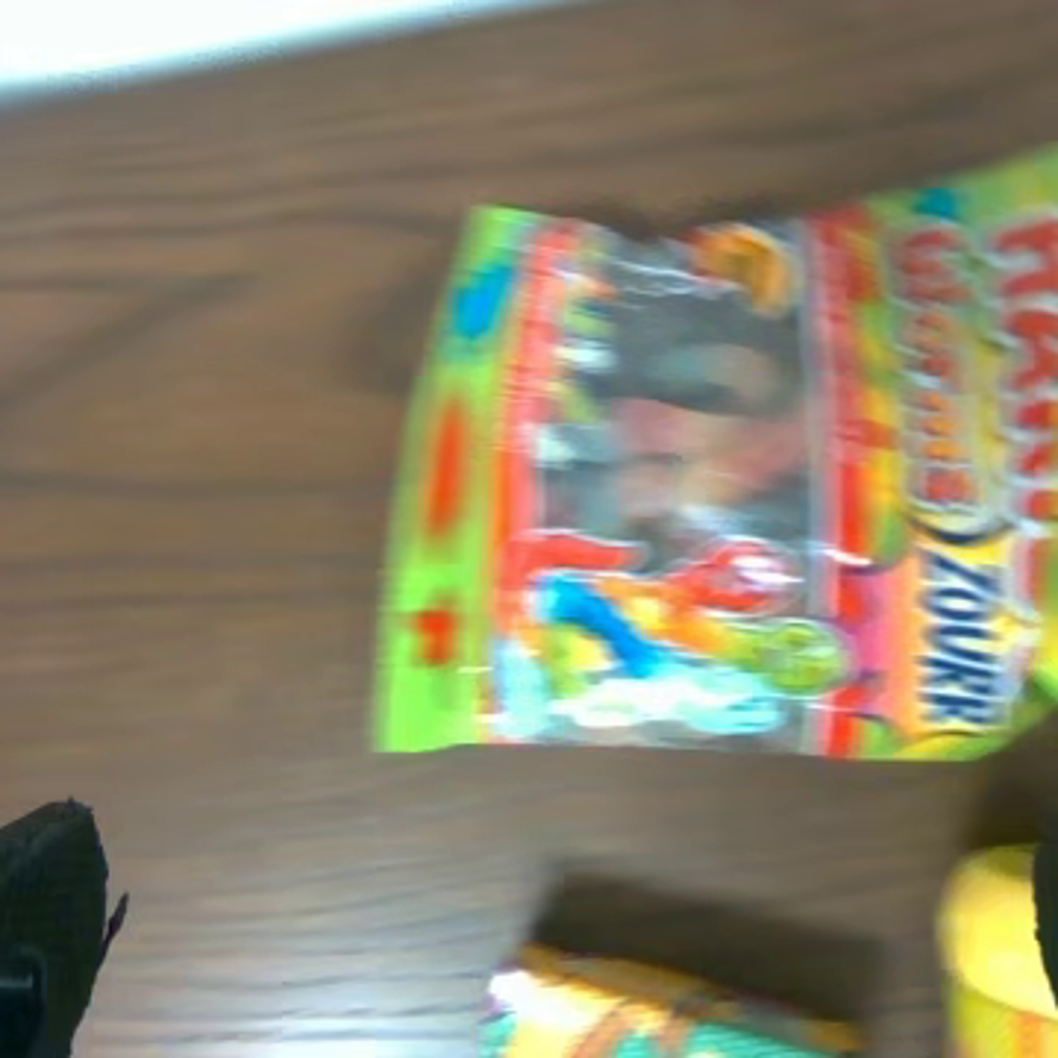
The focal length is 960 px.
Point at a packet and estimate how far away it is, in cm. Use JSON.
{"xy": [783, 427], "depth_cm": 21.5}
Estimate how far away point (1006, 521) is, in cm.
20.5
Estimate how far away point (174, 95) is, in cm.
27.6
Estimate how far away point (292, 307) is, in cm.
26.1
